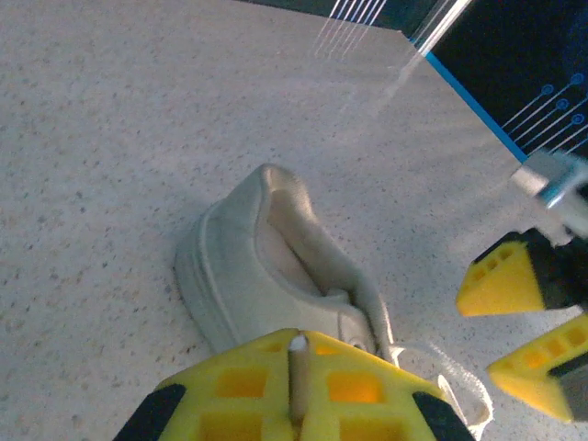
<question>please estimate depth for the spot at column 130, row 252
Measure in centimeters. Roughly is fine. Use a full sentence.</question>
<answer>Looking through the camera, the spot at column 130, row 252 is about 22 cm away.</answer>
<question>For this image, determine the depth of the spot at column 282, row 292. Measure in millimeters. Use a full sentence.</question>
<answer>Along the camera's viewing axis, the spot at column 282, row 292 is 167 mm out.</answer>
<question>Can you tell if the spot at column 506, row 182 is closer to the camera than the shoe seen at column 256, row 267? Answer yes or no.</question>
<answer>no</answer>
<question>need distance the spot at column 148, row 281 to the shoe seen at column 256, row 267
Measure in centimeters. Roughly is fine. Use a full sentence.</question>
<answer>Measured in 3D, the distance from the spot at column 148, row 281 to the shoe seen at column 256, row 267 is 9 cm.</answer>
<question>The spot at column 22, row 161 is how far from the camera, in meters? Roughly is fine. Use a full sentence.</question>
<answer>Looking through the camera, the spot at column 22, row 161 is about 0.22 m away.</answer>
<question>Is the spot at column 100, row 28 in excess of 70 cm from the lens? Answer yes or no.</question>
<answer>no</answer>
